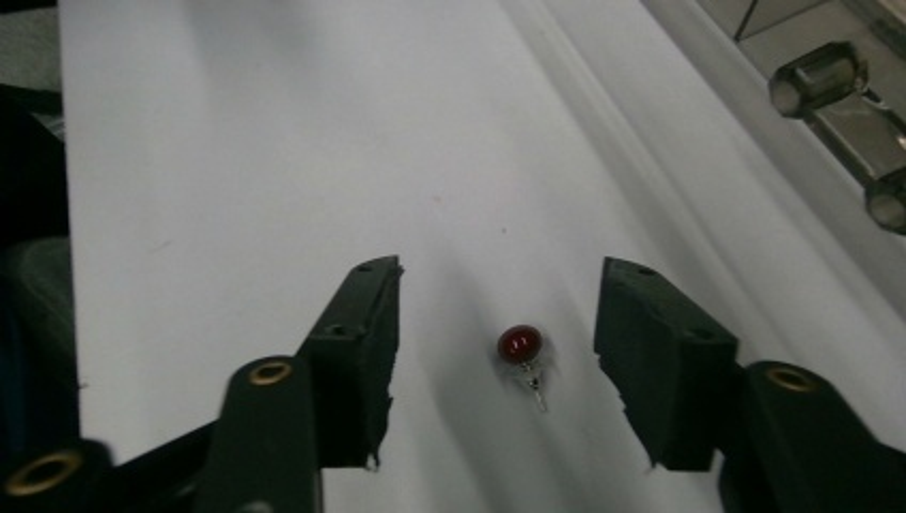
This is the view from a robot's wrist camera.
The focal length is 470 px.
<question>How far into the scene is the small dark red bead located at (520,338), counting from the camera, in inches? Leave out the unit.</question>
<answer>4.4</answer>
<question>gripper aperture needed for the small dark red bead located at (520,338), in inches? Leave out the unit.</question>
<answer>0.4</answer>
